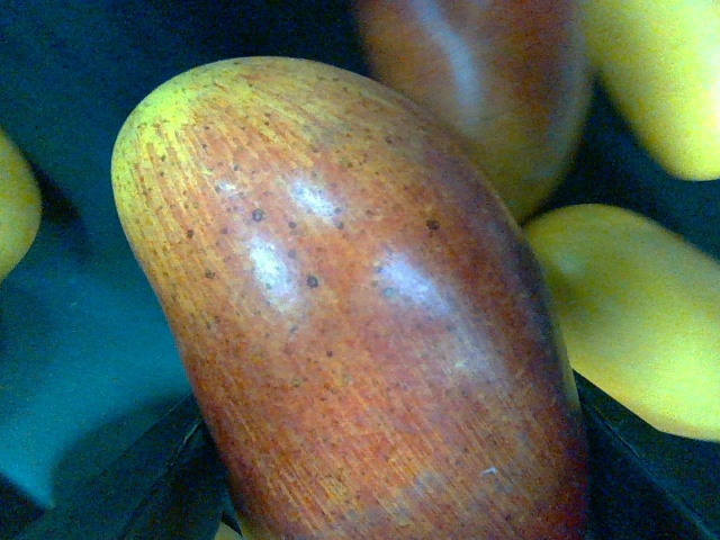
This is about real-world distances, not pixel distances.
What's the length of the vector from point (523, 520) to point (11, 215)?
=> Just about 12.9 cm.
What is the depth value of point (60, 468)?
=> Maybe 14.0 cm.
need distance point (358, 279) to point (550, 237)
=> About 8.1 cm, straight-line.
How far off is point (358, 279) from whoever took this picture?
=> Roughly 6.1 cm from the viewpoint.
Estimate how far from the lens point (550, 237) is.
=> It's 12.2 cm away.
